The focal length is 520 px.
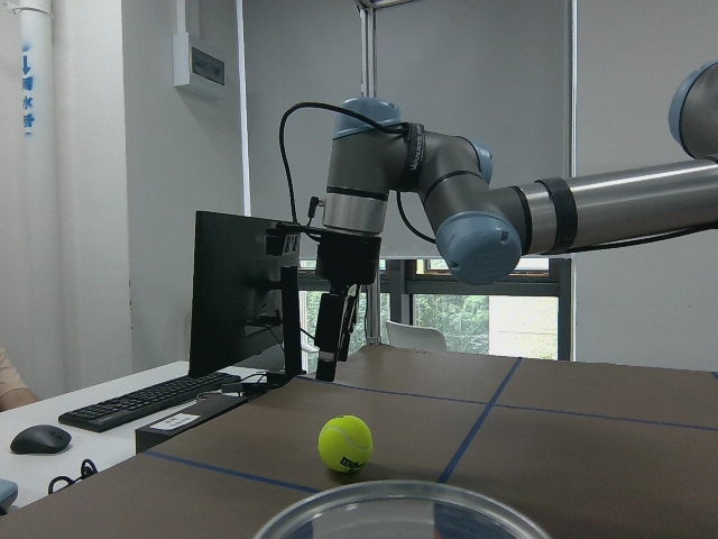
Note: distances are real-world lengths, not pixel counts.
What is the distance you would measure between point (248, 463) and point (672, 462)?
21.43 inches

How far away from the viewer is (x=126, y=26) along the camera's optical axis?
2153 millimetres

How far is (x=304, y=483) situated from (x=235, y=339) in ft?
1.73

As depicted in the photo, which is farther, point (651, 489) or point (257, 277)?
point (257, 277)

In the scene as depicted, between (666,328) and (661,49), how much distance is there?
1.16m

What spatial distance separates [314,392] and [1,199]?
2.02m

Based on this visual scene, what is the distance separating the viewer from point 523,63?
2398 millimetres

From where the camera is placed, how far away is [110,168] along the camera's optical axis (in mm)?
2176

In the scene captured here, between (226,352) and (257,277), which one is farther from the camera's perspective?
(257,277)

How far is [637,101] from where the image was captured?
219.3 centimetres

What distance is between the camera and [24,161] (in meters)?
2.17

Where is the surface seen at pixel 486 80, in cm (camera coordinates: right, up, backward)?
(60.1, 90.4, -245.9)

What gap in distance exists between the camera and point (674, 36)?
2.12m

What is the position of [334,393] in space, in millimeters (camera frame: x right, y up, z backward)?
(-45, -228, -973)

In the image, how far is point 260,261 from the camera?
119.3cm

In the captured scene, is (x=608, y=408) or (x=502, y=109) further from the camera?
(x=502, y=109)

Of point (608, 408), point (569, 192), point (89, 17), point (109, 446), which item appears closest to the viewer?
point (569, 192)

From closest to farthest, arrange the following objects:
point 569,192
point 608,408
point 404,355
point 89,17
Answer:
point 569,192, point 608,408, point 404,355, point 89,17

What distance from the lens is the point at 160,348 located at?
7.640ft

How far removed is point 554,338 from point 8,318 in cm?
254.9

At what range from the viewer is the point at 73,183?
2.24 meters

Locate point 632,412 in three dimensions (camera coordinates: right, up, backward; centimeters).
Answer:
(44.8, -23.1, -85.3)

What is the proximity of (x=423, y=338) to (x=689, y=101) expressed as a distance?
150.7 centimetres
